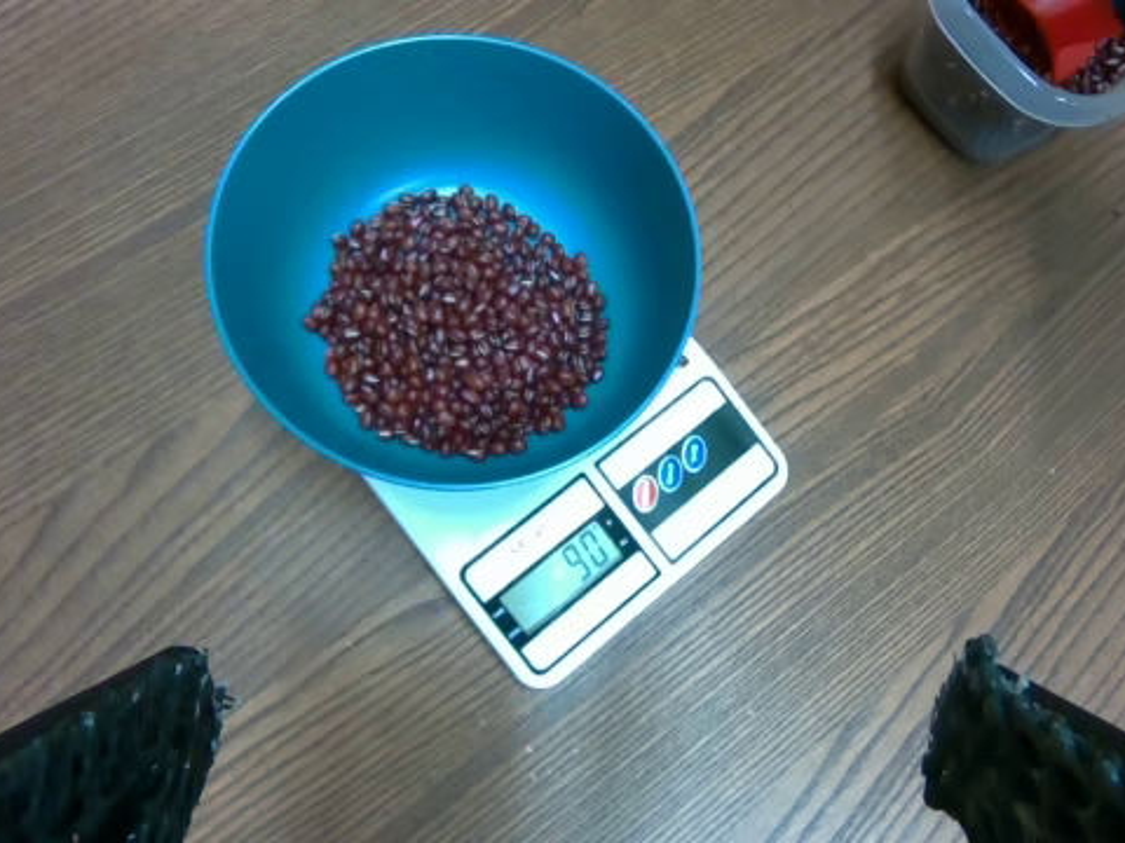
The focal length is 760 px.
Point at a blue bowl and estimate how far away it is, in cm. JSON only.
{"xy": [437, 113], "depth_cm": 30.3}
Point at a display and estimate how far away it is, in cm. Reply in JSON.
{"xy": [589, 553], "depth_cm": 32.5}
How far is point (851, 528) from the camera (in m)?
0.360
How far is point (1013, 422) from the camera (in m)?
0.383
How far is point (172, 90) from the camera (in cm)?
37.0
